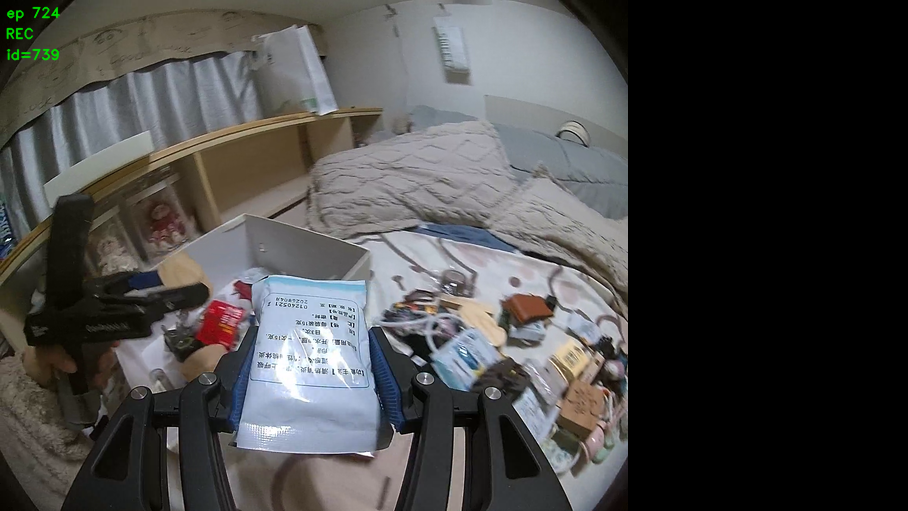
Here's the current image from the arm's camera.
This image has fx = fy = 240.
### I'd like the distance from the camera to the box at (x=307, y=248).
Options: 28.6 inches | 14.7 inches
14.7 inches

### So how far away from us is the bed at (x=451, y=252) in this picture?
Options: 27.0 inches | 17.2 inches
17.2 inches

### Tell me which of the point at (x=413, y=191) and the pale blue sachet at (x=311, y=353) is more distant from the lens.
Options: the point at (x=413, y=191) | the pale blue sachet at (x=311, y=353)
the point at (x=413, y=191)

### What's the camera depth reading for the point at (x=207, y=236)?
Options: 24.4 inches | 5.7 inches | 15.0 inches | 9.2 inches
15.0 inches

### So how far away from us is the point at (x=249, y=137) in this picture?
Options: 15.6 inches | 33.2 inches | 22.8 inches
33.2 inches

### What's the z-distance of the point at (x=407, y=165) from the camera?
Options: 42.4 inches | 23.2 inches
23.2 inches

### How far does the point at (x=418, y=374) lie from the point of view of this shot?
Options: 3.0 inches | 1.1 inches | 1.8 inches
3.0 inches

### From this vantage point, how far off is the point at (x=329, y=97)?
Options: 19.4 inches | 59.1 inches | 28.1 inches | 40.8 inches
28.1 inches

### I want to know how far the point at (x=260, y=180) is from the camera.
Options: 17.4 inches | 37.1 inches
37.1 inches

